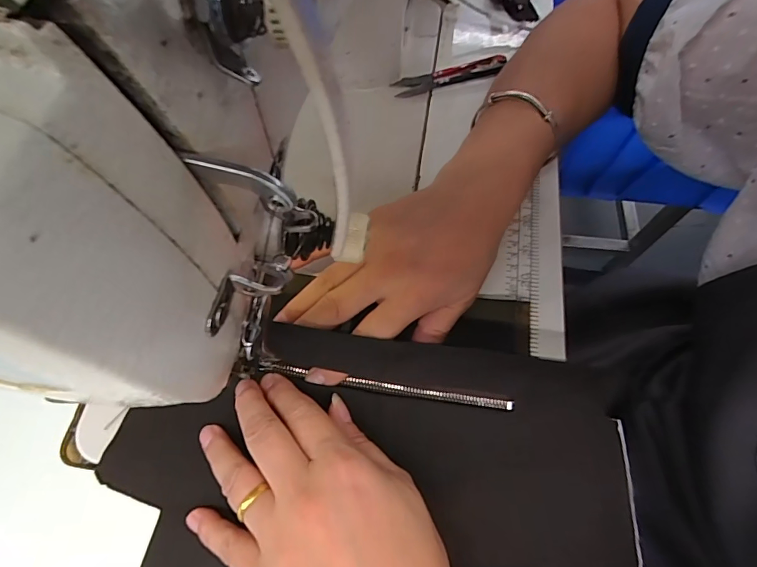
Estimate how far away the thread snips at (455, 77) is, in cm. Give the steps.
Endpoints: (393, 86), (507, 58)
Real size: about 10.9 cm
Apparent size = sqrt((507 - 393)^2 + (86 - 58)^2) = 117 px
Focal length: about 420 px
Distance from the camera = focal length * real size / apparent size = 420 * 10.9 / 117 = 39.1 cm
